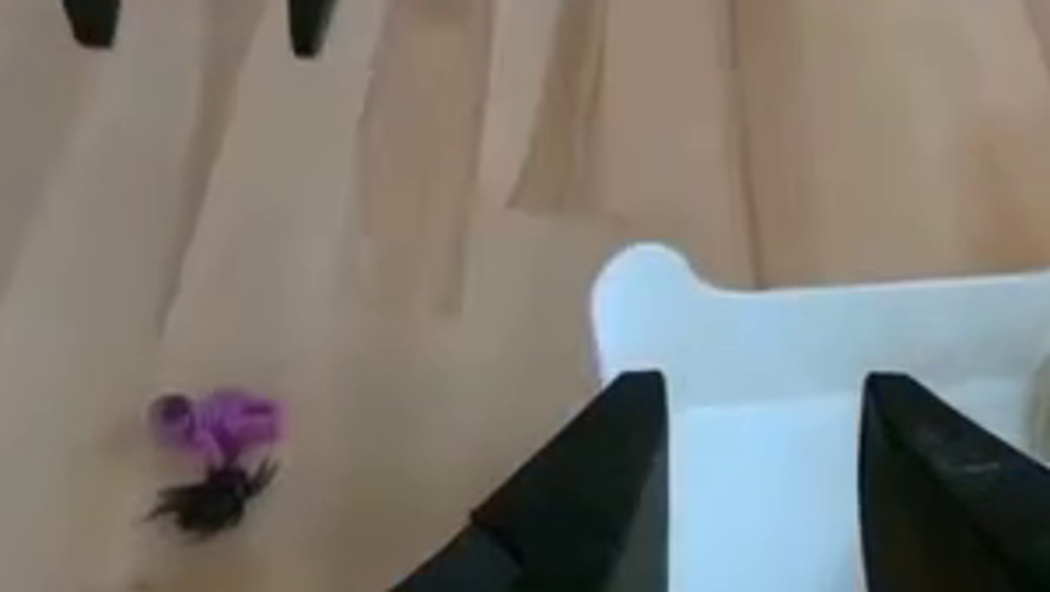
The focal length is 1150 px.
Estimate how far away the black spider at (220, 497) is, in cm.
29.0
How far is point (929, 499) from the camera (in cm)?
8.5
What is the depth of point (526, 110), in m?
0.423
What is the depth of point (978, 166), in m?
0.456
